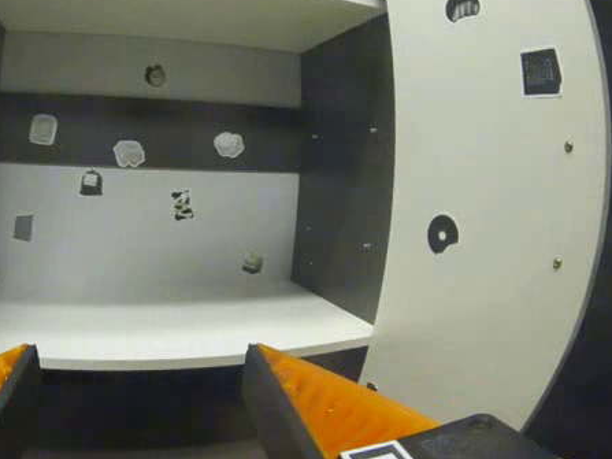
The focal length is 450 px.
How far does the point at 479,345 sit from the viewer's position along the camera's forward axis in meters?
0.351

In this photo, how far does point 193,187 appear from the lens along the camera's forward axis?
642mm

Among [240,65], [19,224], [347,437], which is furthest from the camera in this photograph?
[240,65]

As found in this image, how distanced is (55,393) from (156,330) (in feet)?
0.719

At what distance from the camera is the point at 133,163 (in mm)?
595

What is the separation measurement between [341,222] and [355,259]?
6.6 centimetres

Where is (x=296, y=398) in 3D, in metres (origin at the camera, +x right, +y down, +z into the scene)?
(0.001, 0.056, 0.123)

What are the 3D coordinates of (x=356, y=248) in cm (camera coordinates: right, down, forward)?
(6.6, 2.9, 56.4)

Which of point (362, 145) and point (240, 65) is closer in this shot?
point (362, 145)

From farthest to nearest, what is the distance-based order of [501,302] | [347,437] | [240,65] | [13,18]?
[240,65] > [13,18] > [501,302] > [347,437]

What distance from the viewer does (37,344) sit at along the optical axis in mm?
371

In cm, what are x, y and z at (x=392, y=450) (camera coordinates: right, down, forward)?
(2.4, 5.5, 8.7)

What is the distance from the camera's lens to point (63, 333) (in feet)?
1.351

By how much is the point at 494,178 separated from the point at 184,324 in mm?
379

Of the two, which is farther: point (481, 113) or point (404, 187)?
point (404, 187)

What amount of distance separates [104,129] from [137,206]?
13.9cm

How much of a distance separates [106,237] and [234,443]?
1.251 ft

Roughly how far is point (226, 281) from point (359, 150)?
12.44 inches

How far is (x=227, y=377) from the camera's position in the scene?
2.116 feet

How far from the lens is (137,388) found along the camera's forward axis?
1.881ft

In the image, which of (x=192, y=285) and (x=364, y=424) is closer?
(x=364, y=424)

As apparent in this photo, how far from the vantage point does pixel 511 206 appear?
1.098 feet

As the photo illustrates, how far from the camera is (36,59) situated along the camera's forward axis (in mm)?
497
